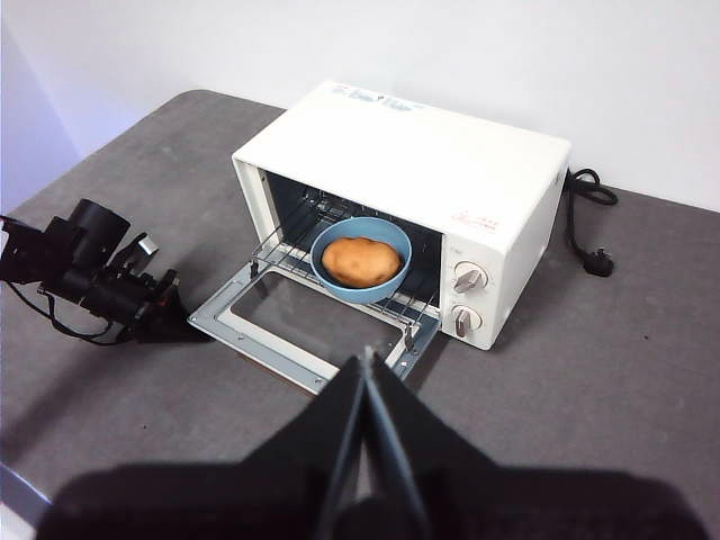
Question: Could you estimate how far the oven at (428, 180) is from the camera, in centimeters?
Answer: 56.4 centimeters

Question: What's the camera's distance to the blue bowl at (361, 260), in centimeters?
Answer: 58.9 centimeters

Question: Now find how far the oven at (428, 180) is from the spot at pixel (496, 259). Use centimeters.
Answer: 12.5 centimeters

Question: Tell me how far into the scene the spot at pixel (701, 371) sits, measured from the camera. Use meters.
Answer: 0.614 meters

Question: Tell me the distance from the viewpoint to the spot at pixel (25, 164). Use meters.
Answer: 1.377 meters

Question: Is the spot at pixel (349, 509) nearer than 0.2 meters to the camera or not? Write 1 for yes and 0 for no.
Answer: 1

